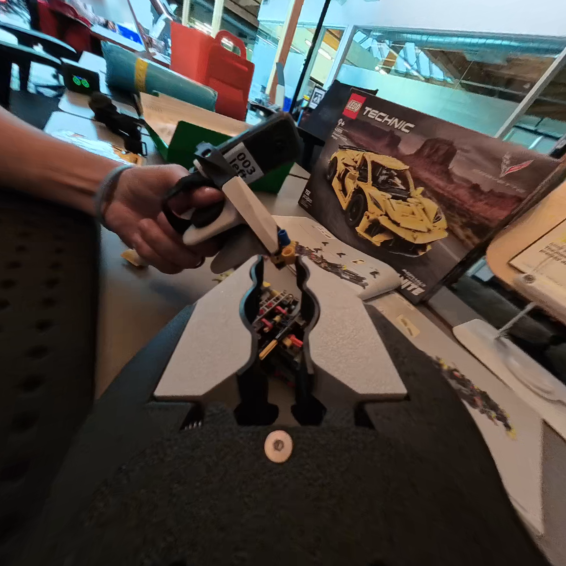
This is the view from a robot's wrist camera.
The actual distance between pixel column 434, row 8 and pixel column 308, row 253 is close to 541 cm.
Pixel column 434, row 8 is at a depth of 345 cm.
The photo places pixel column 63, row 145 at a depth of 23 cm.
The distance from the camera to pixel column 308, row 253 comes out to 43 cm.
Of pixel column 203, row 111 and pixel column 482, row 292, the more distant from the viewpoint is pixel column 482, row 292.
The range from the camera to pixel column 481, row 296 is 269 cm.
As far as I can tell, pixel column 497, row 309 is 254 cm from the camera.
